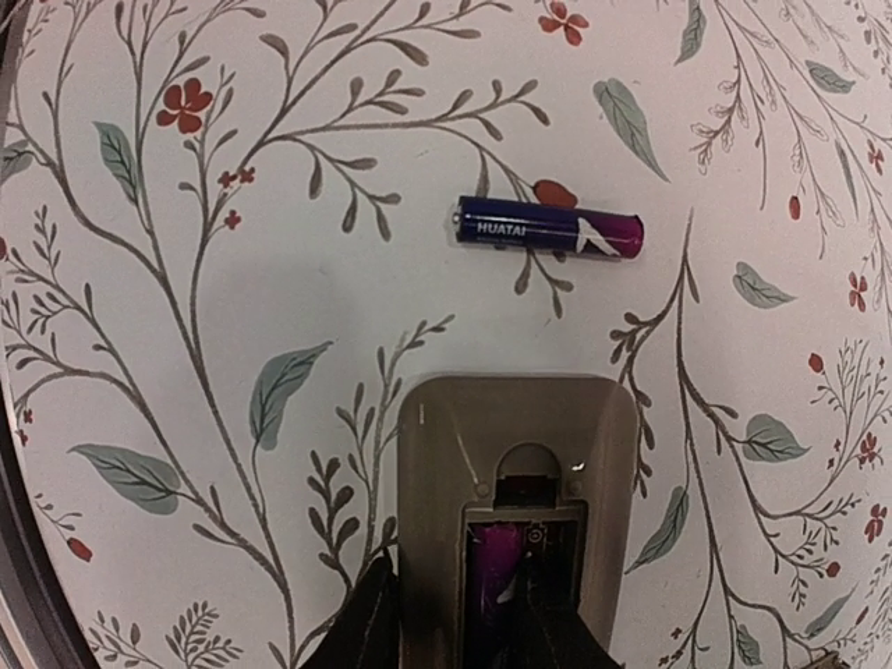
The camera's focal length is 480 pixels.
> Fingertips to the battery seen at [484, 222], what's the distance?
3.0 in
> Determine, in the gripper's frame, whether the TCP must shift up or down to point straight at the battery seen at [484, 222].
up
